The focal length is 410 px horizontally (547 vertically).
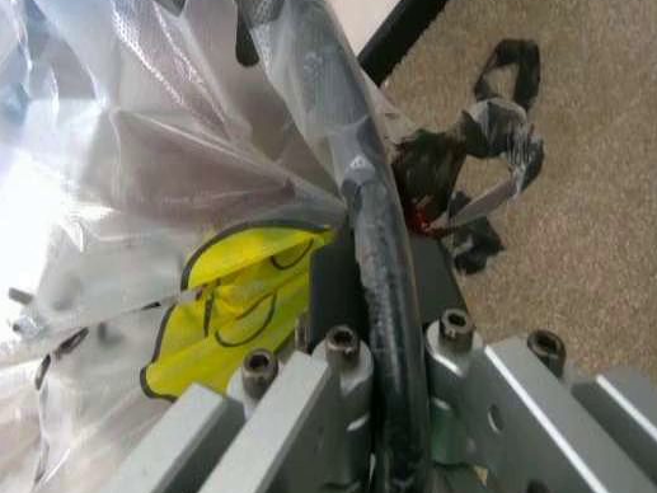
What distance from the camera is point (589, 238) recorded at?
0.359 m

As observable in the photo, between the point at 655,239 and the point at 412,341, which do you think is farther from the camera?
the point at 655,239

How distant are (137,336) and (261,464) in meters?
0.091

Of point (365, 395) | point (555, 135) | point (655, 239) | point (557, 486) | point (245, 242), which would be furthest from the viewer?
point (555, 135)

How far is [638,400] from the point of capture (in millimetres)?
70

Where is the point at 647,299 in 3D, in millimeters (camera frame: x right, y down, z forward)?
(252, 31, 328)

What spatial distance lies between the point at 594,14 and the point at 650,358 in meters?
0.234

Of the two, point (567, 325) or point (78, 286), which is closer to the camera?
point (78, 286)

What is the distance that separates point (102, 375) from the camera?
13.8 centimetres

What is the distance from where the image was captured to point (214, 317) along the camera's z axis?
136 millimetres

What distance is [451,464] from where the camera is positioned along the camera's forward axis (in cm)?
9.4

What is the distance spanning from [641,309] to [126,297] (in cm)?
37.1

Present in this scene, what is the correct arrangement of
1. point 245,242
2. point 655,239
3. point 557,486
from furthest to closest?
point 655,239, point 245,242, point 557,486

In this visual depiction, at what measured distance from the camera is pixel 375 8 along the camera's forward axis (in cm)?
43.6

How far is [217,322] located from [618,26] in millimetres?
411

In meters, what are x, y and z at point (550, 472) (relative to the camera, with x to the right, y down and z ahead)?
(0.035, 0.026, 0.065)

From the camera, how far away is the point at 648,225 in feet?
1.098

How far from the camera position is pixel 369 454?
0.301 feet

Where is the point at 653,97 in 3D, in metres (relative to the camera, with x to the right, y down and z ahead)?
(0.273, -0.094, 0.344)

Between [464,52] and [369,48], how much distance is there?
0.343 ft

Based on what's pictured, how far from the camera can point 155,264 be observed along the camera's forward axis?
0.451 ft

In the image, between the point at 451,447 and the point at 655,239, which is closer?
the point at 451,447

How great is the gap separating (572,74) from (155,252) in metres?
0.398
